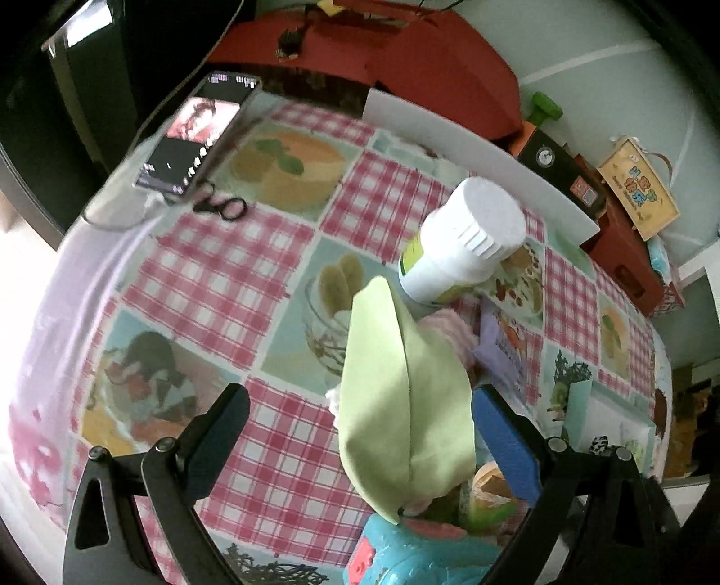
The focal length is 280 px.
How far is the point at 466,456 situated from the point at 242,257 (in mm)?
208

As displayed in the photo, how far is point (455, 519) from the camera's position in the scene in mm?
162

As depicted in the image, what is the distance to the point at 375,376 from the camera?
154mm

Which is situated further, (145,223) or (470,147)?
(470,147)

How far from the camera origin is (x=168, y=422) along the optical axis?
0.143 meters

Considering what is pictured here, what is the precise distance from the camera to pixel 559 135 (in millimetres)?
413

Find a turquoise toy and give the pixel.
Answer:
(404, 557)

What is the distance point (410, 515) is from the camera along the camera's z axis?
6.02 inches

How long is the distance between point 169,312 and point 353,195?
184mm

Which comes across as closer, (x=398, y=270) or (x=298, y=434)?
(x=298, y=434)

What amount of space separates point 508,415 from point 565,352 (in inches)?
9.33

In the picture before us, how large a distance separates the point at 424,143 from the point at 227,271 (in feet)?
0.965

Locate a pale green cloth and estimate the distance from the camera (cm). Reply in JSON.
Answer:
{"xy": [399, 404], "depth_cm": 14.6}

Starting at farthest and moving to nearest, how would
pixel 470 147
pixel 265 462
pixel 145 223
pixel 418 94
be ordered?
pixel 470 147 → pixel 418 94 → pixel 145 223 → pixel 265 462

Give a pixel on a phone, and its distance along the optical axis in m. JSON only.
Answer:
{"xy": [198, 135], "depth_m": 0.194}

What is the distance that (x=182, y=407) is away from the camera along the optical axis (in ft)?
0.493

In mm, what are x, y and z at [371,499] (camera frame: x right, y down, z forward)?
(7, 113, 136)

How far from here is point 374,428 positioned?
0.482 ft

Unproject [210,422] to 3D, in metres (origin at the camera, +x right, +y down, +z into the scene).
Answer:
(-0.047, 0.036, 0.074)

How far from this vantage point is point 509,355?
0.560ft
